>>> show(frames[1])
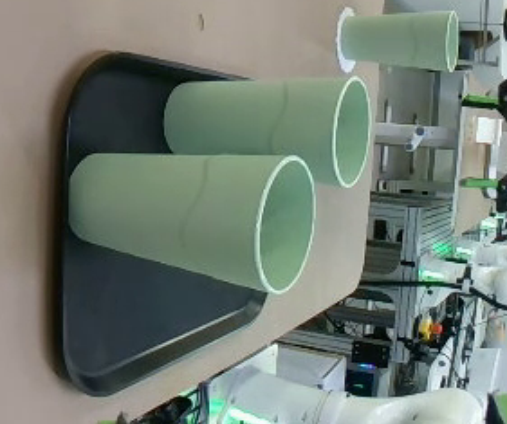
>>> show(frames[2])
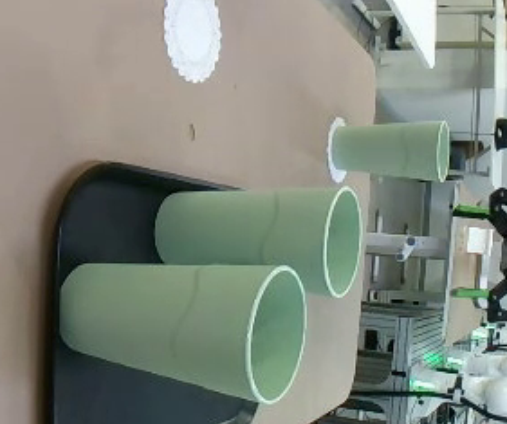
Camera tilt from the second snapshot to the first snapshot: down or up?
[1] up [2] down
[2] down
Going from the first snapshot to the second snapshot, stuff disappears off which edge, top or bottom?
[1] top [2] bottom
[2] bottom
